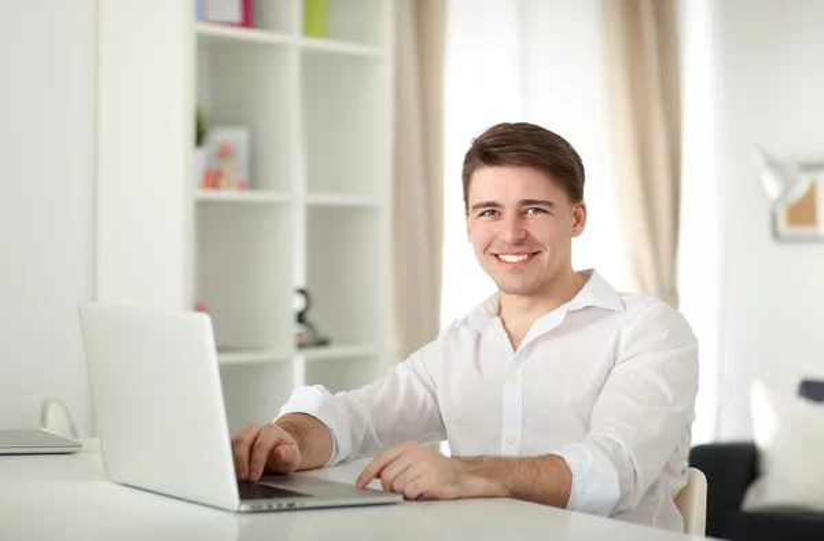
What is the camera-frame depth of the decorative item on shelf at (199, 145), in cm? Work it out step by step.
Edge pixels: (201, 107), (198, 187)
True span across the view ≈ 26.0 cm
Span in pixels = √((201 − 198)² + (187 − 107)²) = 80 px
Focal length ≈ 1290 px
Distance from the camera = focal length × true span / span in pixels = 1290 × 26.0 / 80 = 419.2 cm
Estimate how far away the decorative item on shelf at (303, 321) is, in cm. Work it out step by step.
Edge pixels: (304, 287), (306, 348)
True span across the view ≈ 20.7 cm
Span in pixels = √((306 − 304)² + (348 − 287)²) = 61 px
Distance from the camera = focal length × true span / span in pixels = 1290 × 20.7 / 61 = 437.8 cm
